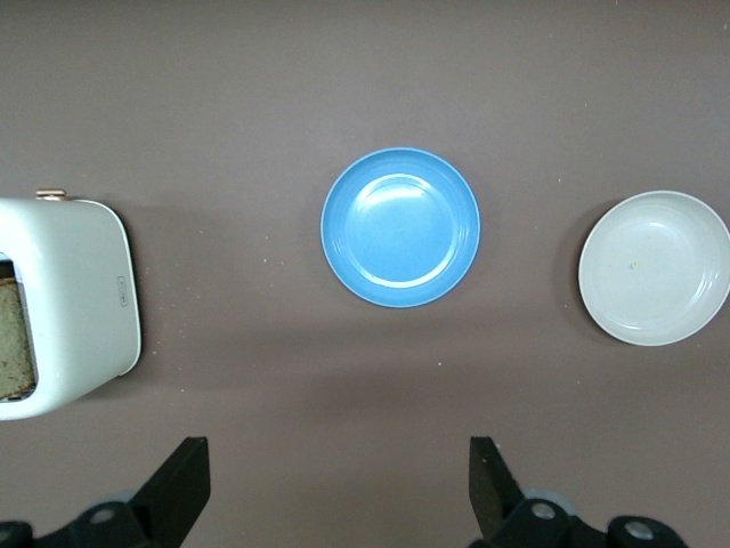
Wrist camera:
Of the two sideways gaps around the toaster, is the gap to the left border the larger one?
no
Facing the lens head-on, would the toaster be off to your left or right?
right
